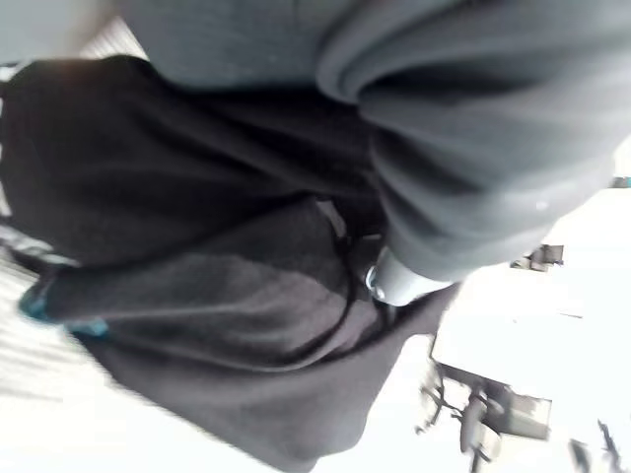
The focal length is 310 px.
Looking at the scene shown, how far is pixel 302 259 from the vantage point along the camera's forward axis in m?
0.108

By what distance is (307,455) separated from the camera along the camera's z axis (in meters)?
0.174

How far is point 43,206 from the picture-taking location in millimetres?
112

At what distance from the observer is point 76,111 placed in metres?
0.107

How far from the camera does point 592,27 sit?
34 millimetres

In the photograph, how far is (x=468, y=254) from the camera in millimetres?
69

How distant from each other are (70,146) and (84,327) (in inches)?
2.98

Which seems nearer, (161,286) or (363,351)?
(161,286)

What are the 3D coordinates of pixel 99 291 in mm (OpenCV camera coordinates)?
(-79, 13, 110)

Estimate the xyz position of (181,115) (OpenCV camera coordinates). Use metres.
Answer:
(-0.044, -0.044, 0.098)

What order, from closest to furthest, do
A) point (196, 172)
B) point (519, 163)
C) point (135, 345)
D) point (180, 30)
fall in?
point (519, 163), point (180, 30), point (196, 172), point (135, 345)

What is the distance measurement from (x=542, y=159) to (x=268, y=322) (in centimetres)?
9.3

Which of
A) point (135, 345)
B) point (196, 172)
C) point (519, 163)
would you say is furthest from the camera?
point (135, 345)

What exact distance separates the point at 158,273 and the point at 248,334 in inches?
1.52

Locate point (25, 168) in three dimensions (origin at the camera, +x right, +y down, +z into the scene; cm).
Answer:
(-10.8, -3.1, 11.1)

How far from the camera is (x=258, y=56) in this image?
0.236 feet

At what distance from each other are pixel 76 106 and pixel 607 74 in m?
0.143

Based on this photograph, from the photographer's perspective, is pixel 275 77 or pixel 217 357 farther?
pixel 217 357

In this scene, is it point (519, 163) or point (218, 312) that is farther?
point (218, 312)

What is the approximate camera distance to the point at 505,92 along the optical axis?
0.140 ft

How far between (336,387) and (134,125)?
0.136 m

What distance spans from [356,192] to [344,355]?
79mm

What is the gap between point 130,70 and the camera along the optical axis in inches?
4.03
